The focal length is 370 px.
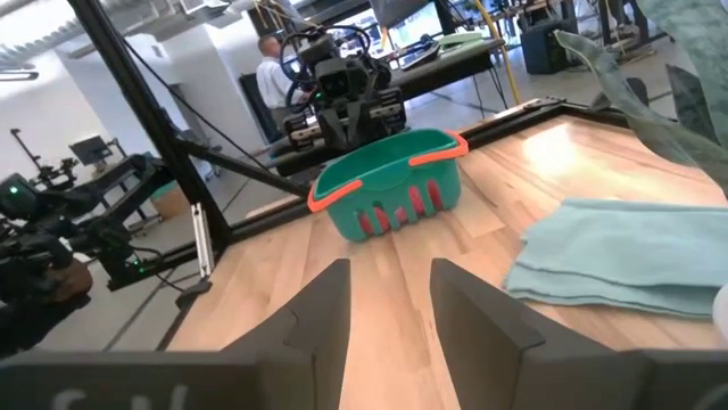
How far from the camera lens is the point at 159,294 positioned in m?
0.671

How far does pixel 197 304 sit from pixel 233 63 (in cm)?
543.8

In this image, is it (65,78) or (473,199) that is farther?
(65,78)

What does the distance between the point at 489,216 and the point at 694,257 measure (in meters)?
0.217

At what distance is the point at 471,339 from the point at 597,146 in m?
0.571

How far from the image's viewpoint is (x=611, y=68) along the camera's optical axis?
123 mm

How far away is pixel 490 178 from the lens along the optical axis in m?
0.579

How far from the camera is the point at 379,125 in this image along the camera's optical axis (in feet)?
2.007

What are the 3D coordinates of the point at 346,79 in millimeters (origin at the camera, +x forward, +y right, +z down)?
(543, -21, -189)

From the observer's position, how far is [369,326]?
0.376 meters

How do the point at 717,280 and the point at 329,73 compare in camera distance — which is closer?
the point at 717,280

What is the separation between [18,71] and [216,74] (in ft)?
7.002

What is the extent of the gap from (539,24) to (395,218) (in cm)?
450.3

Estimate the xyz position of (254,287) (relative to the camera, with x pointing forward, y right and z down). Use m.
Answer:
(0.551, -0.159, 0.120)

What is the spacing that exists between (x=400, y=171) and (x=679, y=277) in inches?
11.77

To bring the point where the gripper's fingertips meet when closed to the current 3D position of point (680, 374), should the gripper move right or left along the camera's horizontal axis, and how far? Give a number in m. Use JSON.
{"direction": "right", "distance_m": 0.020}

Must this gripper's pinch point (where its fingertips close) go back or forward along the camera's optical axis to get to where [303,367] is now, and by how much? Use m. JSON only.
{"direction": "back", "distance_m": 0.060}

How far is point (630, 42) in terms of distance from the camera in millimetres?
3596

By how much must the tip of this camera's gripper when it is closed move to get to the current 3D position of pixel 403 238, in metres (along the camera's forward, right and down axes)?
(0.404, 0.049, 0.025)

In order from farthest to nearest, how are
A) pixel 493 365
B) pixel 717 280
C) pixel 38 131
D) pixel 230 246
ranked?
pixel 38 131, pixel 230 246, pixel 717 280, pixel 493 365

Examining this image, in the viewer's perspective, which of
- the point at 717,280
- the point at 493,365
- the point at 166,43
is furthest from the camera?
the point at 166,43

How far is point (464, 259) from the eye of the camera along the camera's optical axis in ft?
1.364

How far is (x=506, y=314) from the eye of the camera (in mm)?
70

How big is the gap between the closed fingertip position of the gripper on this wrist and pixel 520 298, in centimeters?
26.2

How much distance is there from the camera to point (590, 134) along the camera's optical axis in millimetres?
578

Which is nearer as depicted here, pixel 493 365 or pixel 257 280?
pixel 493 365

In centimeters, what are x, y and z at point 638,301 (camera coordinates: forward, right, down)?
(27.2, 20.8, 7.0)
